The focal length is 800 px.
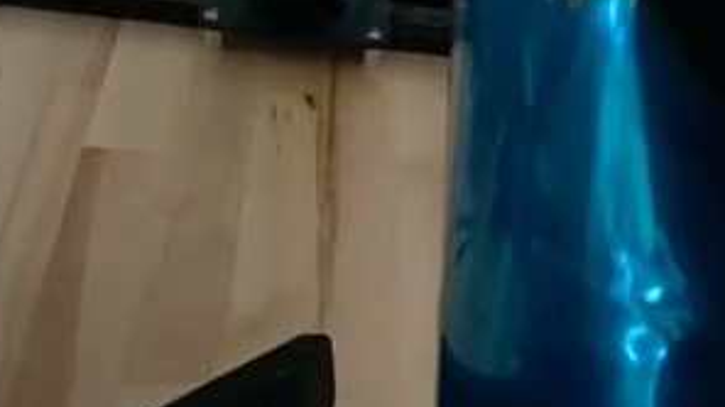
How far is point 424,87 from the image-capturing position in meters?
0.568

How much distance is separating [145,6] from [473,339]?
55.3cm

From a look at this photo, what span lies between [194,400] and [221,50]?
504mm

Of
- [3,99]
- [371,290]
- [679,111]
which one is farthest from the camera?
[3,99]

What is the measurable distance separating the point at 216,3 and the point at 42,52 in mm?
111

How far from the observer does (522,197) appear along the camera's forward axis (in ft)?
0.186

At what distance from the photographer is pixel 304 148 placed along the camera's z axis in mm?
520

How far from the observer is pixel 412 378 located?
16.61 inches

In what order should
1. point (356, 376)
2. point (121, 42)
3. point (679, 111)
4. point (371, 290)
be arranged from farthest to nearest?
point (121, 42)
point (371, 290)
point (356, 376)
point (679, 111)

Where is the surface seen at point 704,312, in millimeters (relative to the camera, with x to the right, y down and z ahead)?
(23, 7, 50)

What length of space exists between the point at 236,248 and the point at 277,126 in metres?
0.099

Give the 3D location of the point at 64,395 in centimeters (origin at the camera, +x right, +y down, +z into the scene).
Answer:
(-13.7, 9.1, 40.3)

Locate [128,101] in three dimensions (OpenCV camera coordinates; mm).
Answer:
(-140, -62, 529)

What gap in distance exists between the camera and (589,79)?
0.051 metres

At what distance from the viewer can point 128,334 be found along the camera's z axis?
0.426 m

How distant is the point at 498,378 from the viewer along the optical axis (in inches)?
2.37

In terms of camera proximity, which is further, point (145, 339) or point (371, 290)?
point (371, 290)

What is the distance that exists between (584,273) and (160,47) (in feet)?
1.774

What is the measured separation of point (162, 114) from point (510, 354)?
0.490 meters

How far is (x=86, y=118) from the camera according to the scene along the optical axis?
0.517 meters

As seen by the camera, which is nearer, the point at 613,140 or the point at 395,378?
the point at 613,140

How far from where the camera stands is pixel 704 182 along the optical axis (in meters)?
0.048

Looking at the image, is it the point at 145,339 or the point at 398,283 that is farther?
the point at 398,283
